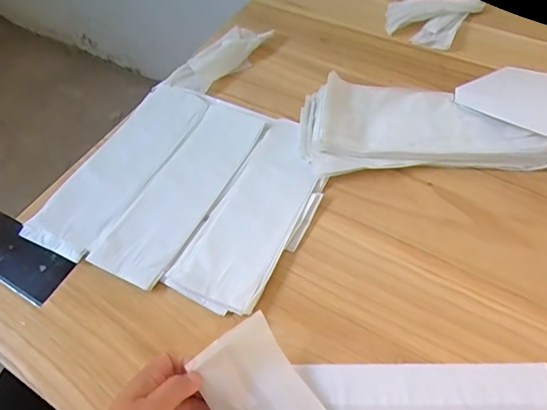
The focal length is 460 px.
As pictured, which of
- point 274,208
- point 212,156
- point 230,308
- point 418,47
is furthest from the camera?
point 418,47

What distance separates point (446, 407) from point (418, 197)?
0.712 ft

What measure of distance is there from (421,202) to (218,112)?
28.4 centimetres

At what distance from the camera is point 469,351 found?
41.5 centimetres

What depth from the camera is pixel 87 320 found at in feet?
1.472

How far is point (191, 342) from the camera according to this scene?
1.429 ft

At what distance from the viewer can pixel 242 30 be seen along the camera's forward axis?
705 mm

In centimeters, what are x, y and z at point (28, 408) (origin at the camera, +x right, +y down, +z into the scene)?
(-29.1, 24.2, 54.6)

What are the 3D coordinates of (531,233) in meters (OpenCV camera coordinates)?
(0.263, 0.029, 0.477)

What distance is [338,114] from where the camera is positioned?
1.758 ft

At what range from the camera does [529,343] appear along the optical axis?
1.359 ft

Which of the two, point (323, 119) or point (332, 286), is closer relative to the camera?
point (332, 286)

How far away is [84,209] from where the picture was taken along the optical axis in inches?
20.56

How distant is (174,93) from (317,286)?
1.100ft

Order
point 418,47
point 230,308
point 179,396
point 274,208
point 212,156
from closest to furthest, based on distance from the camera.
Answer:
point 179,396, point 230,308, point 274,208, point 212,156, point 418,47

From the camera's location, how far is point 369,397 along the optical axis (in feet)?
1.292

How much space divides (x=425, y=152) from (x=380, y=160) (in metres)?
0.051

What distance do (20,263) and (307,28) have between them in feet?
1.713

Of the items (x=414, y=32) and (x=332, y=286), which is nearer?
(x=332, y=286)

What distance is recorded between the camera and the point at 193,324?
1.461 ft

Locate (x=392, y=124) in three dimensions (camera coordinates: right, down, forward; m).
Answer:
(0.138, -0.093, 0.541)

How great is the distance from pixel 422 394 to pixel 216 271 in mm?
217
